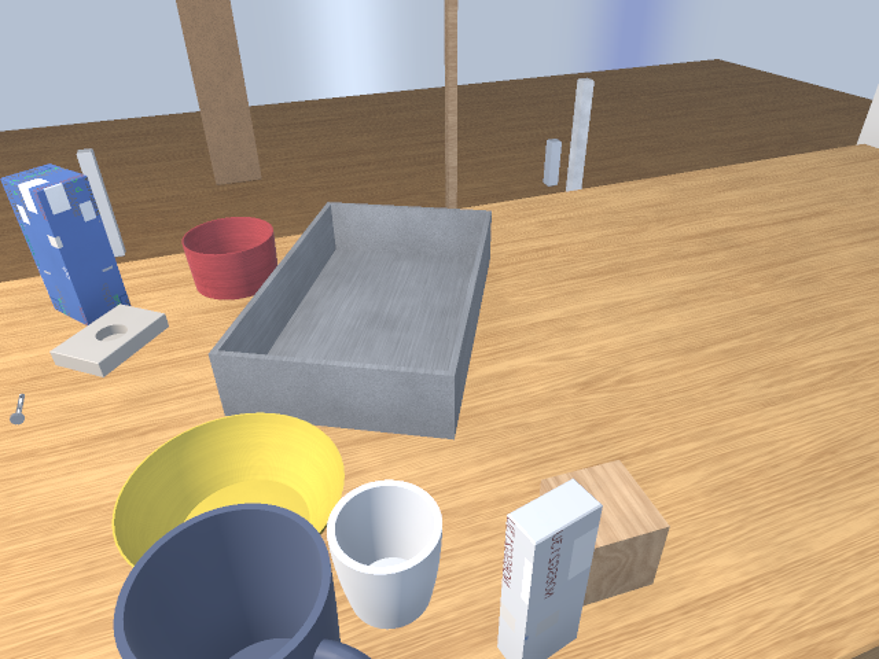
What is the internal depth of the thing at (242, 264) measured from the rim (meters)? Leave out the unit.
0.048
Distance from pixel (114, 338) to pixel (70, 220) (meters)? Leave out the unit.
0.110
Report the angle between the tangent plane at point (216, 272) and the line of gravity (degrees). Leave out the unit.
3
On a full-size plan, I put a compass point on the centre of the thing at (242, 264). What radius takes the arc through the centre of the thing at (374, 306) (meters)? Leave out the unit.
0.184
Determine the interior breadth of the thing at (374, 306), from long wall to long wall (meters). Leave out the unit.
0.171
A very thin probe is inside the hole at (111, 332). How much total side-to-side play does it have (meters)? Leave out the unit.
0.027
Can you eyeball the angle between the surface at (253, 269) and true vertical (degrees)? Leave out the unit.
3
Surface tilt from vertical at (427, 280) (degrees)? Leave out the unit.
90
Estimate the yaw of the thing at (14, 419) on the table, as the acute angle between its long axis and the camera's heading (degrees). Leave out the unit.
22
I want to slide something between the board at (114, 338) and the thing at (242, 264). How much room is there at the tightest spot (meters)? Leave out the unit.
0.056
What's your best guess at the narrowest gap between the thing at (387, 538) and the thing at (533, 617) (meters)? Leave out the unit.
0.038
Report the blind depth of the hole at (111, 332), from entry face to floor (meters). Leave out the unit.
0.010
